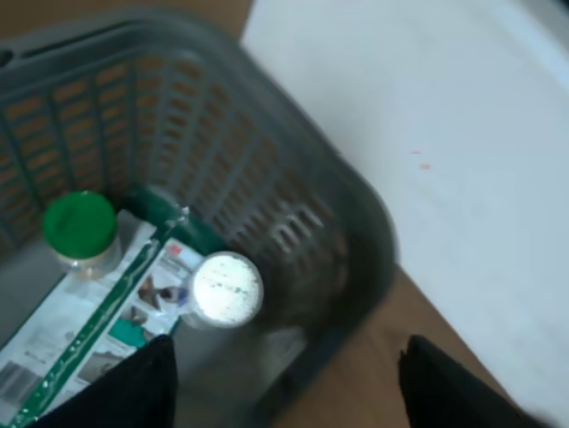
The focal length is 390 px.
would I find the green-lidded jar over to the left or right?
Left.

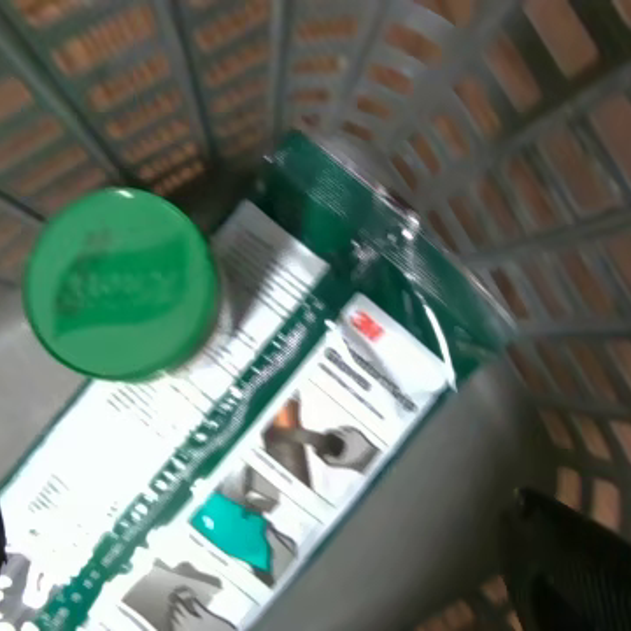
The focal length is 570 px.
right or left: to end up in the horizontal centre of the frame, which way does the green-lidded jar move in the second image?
Right.

